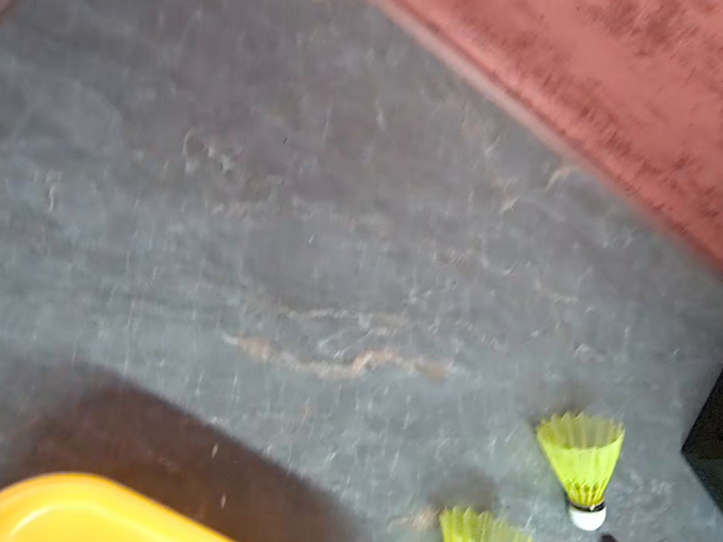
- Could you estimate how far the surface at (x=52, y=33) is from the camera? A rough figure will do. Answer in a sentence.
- Measured from the camera, the surface at (x=52, y=33) is 34 cm away.
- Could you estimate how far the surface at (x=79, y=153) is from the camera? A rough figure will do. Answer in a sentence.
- Measured from the camera, the surface at (x=79, y=153) is 33 cm away.
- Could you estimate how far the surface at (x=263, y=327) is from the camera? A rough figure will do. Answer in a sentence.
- Measured from the camera, the surface at (x=263, y=327) is 35 cm away.
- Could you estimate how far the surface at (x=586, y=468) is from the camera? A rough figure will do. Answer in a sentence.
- Measured from the camera, the surface at (x=586, y=468) is 38 cm away.
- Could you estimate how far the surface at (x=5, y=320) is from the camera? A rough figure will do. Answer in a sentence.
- Measured from the camera, the surface at (x=5, y=320) is 29 cm away.
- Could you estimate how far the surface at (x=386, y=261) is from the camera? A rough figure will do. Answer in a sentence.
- Measured from the camera, the surface at (x=386, y=261) is 40 cm away.
